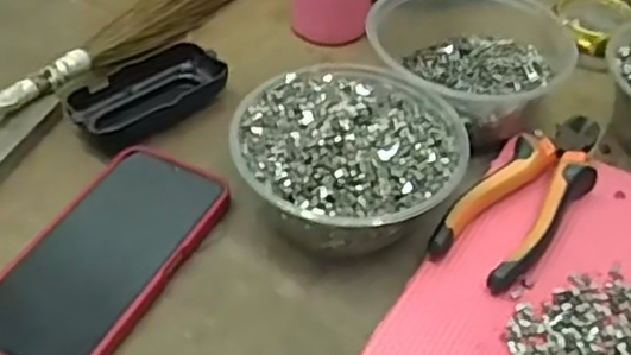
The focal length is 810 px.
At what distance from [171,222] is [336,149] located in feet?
0.372

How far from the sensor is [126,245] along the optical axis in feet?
1.560

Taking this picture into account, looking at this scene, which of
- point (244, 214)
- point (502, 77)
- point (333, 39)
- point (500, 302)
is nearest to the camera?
point (500, 302)

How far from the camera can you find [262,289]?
46.1 centimetres

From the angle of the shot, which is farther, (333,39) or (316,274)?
(333,39)

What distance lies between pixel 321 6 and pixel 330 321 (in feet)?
0.844

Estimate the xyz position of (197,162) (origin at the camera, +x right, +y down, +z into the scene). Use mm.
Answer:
(-77, -10, 527)

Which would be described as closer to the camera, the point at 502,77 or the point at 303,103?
the point at 303,103

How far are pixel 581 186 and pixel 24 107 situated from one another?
36.1 centimetres

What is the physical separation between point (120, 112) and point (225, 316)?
0.184 meters

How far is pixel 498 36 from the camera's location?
593 millimetres

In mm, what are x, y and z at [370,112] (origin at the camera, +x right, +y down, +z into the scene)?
(32, -38, 468)

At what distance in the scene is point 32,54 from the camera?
2.011ft

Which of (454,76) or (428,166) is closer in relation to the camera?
(428,166)

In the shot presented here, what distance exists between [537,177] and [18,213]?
12.65 inches

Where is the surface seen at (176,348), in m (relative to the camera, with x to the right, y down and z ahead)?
(-0.074, 0.091, 0.429)

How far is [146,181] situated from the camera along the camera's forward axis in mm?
505

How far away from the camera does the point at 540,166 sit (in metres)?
0.498

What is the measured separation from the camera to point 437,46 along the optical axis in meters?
0.606

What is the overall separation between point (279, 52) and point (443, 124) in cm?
17.7

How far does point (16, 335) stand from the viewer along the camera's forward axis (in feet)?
1.400

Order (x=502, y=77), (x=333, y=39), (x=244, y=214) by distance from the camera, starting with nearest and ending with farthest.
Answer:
(x=244, y=214)
(x=502, y=77)
(x=333, y=39)

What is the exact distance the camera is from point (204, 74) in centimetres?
57.3
